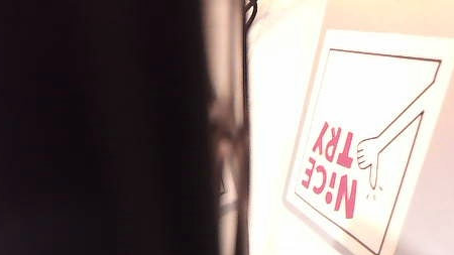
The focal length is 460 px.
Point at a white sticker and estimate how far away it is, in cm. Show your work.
Position in the image: (379, 85)
Endpoints: (331, 238), (394, 34)
Apparent size = √((394 - 331)² + (238 - 34)²) = 214 px
Physical size ≈ 9.1 cm
Distance from the camera = focal length × physical size / apparent size = 460 × 9.1 / 214 = 19.6 cm
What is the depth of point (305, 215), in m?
0.235
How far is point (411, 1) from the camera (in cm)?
17.7
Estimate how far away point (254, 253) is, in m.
0.340
